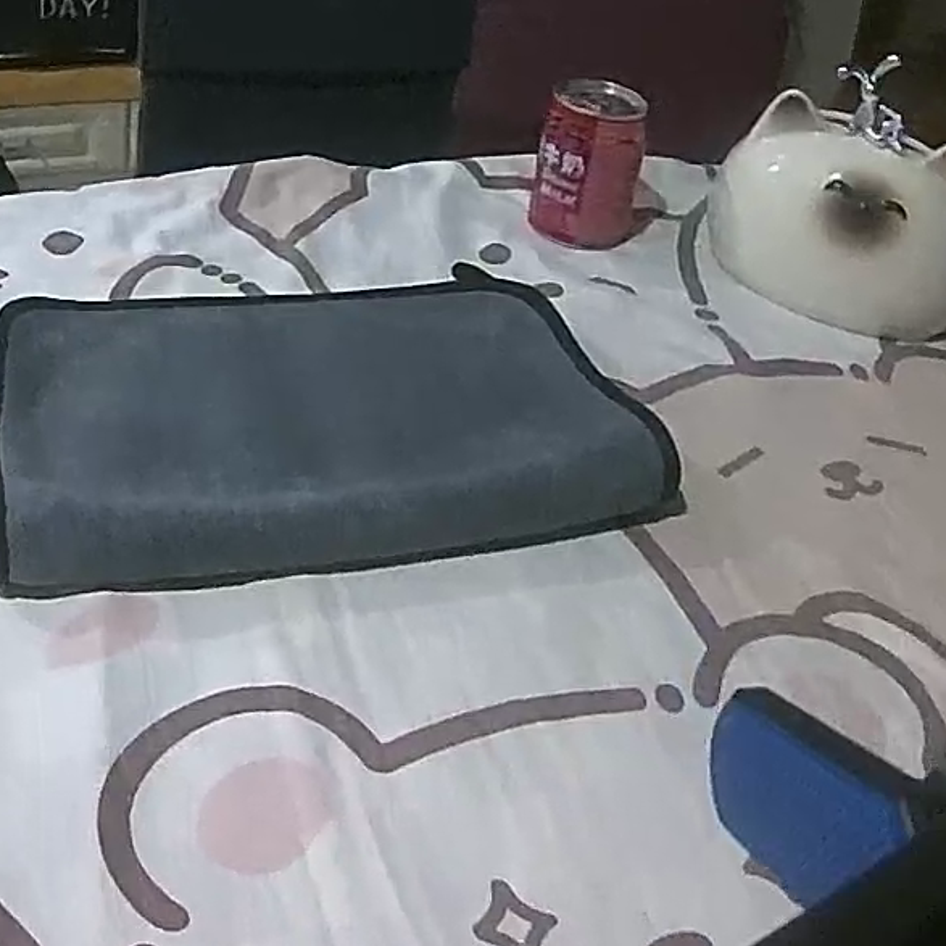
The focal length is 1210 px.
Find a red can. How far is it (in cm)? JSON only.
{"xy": [600, 126], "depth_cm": 67.7}
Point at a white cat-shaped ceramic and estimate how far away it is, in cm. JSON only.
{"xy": [850, 228], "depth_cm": 64.3}
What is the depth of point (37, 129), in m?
2.113
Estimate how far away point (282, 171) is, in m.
0.753
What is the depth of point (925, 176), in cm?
63.1
